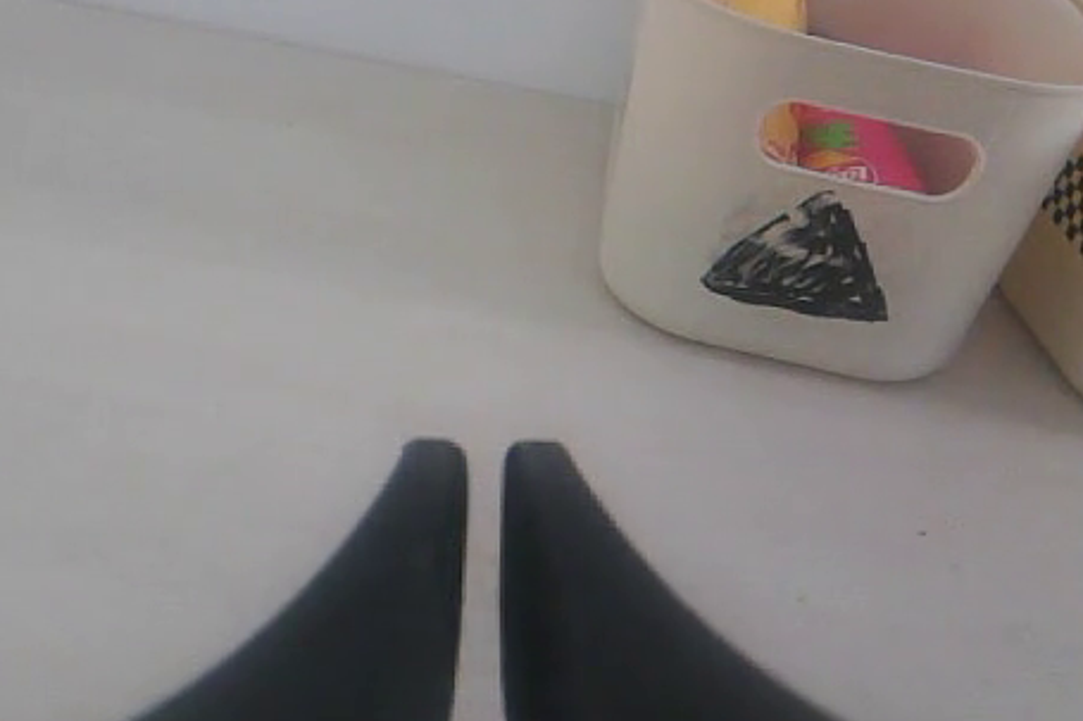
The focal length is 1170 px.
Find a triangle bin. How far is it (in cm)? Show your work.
Pixel: (700, 212)
Opposite edges: (629, 87), (1052, 180)
Size in pixels = √((1052 − 629)² + (180 − 87)²) = 433 px
True size ≈ 15.8 cm
Depth = focal length × true size ÷ size in pixels = 1170 × 15.8 ÷ 433 = 42.7 cm
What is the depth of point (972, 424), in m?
0.473
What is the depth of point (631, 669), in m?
0.071
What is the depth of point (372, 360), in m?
0.437
